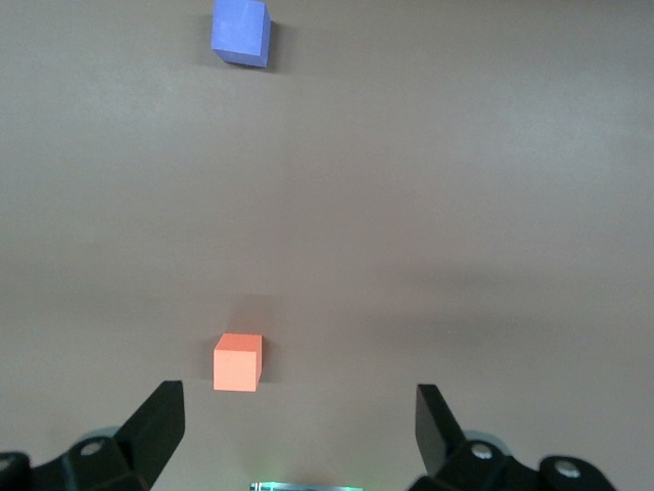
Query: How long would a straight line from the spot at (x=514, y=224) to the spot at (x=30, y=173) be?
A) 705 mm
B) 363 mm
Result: A
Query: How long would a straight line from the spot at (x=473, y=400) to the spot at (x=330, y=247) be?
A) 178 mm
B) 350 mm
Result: B
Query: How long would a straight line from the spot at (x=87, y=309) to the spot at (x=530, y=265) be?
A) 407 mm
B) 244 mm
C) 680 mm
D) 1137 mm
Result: C
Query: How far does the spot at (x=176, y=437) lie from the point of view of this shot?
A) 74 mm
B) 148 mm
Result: B
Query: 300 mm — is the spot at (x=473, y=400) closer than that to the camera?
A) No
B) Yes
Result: A
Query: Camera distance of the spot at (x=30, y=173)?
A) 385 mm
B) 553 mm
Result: B
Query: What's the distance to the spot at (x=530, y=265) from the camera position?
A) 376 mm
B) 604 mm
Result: B
